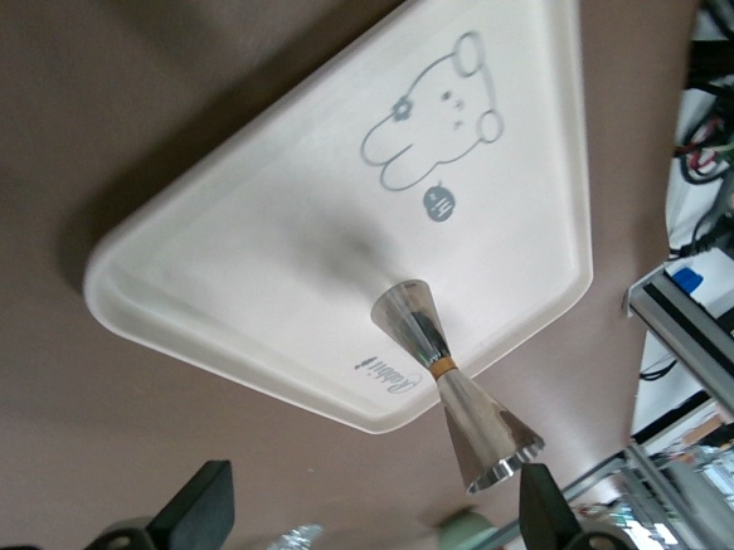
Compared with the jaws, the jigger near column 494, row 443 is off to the right.
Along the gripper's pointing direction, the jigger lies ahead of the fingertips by 2.6 inches.
